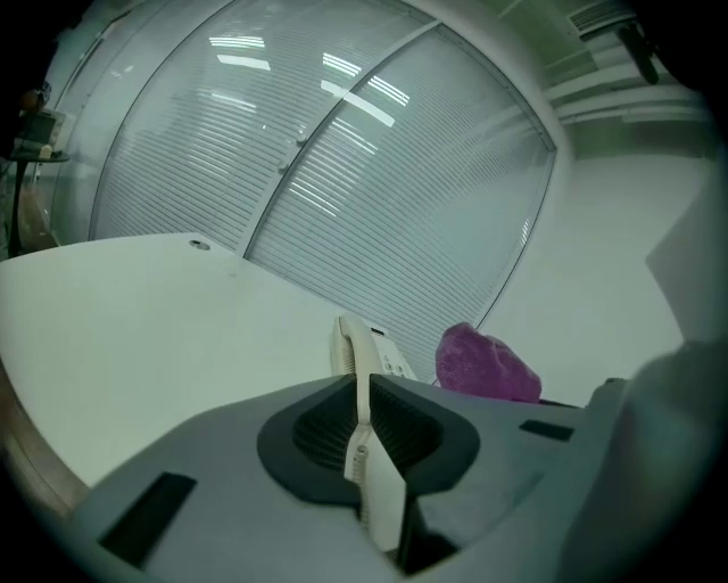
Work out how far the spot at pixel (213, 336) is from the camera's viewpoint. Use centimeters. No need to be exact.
20 centimeters.

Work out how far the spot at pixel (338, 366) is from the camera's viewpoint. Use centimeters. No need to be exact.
26 centimeters.

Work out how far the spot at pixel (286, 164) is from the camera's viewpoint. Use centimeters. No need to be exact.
44 centimeters.

